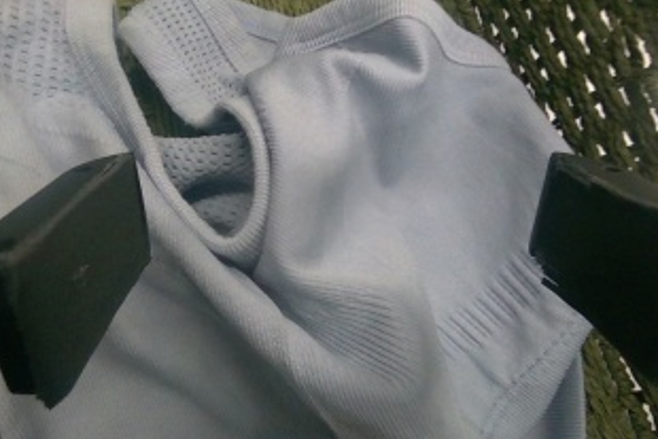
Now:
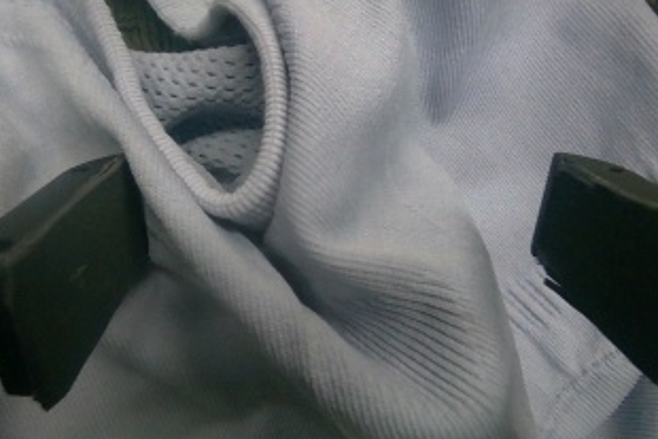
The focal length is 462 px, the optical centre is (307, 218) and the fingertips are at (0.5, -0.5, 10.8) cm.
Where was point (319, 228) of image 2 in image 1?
[294, 259]
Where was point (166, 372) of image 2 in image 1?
[177, 381]
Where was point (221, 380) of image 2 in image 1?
[221, 388]
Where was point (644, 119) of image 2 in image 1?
[536, 181]
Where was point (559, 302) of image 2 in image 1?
[491, 325]
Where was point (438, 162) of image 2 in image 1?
[386, 215]
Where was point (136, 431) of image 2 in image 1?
[150, 433]
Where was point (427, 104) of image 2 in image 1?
[376, 173]
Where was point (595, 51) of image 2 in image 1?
[499, 132]
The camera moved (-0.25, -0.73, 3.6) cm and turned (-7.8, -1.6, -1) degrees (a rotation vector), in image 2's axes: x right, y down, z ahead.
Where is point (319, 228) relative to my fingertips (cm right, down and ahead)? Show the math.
In image 1: (294, 259)
Lens distortion: small
With the camera's turn undone = (294, 259) rotated by (7.8, 1.6, 1) degrees = (307, 196)
Shift in y = 196 - 228 = -32 px
Pixels from centre = 196 - 218 = -22 px
Depth = (focal length * move down - pixels from centre * move ahead) / shift = (462 * (-0.73) - (-22) * 3.6) / (-32) = (-337.26 - (-79.2)) / (-32) = -258.06 / (-32) = 8.1 cm
Right of the camera = (x - centre x) * depth / focal length = (319 - 307) * 8.1 / 462 = 0.2 cm
Down from the camera = (y - centre y) * depth / focal length = (228 - 218) * 8.1 / 462 = 0.2 cm
From the fingertips = (right, down, depth) - fingertips = (0.2, 0.2, 8.1) - (0.5, -0.5, 10.8) = (-0.3, 0.7, -2.7) cm
Would the fingertips close on that exact spot? maybe
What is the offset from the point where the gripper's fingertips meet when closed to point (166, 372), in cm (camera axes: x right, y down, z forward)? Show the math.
In image 1: (177, 381)
Lens distortion: small
With the camera's turn undone = (177, 381) rotated by (7.8, 1.6, 1) degrees = (193, 310)
Shift in y = 310 - 372 = -62 px
Pixels from centre = 310 - 218 = 92 px
Depth = (focal length * move down - pixels from centre * move ahead) / shift = (462 * (-0.73) - 92 * 3.6) / (-62) = (-337.26 - 331.2) / (-62) = -668.46 / (-62) = 10.8 cm
Right of the camera = (x - centre x) * depth / focal length = (166 - 307) * 10.8 / 462 = -3.3 cm
Down from the camera = (y - centre y) * depth / focal length = (372 - 218) * 10.8 / 462 = 3.6 cm
From the fingertips = (right, down, depth) - fingertips = (-3.3, 3.6, 10.8) - (0.5, -0.5, 10.8) = (-3.8, 4.1, 0.0) cm
Would the fingertips close on that exact spot? no
